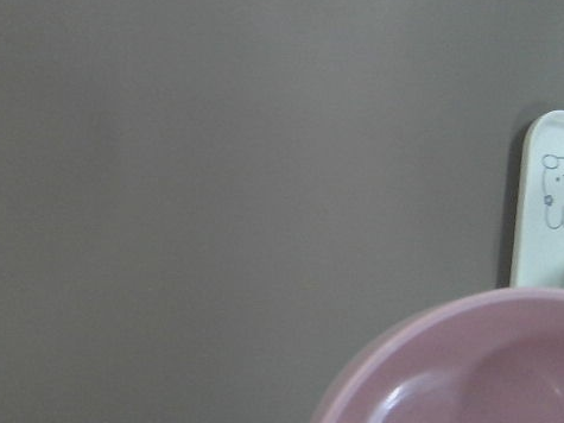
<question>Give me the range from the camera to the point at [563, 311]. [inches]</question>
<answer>7.6 inches, roughly.</answer>
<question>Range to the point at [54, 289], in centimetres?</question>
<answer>Somewhere near 33.2 centimetres.</answer>
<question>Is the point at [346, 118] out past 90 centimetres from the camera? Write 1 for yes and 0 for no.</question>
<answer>0</answer>
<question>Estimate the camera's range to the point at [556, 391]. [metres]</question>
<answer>Somewhere near 0.205 metres.</answer>
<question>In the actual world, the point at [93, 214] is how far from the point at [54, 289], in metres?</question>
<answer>About 0.052 metres, straight-line.</answer>
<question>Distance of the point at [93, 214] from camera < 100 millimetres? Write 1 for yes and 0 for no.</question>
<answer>0</answer>
